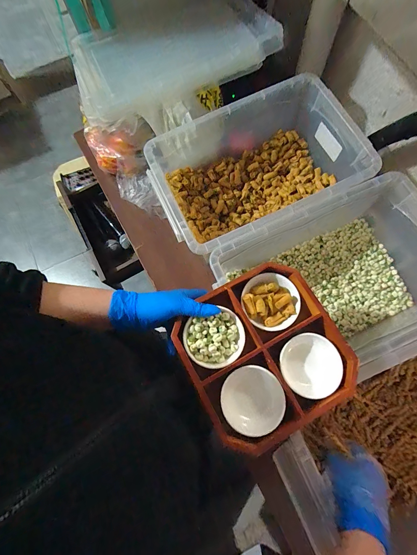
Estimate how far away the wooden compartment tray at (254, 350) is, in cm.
37.3
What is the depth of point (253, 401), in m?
0.345
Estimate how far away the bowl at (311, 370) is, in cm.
37.0
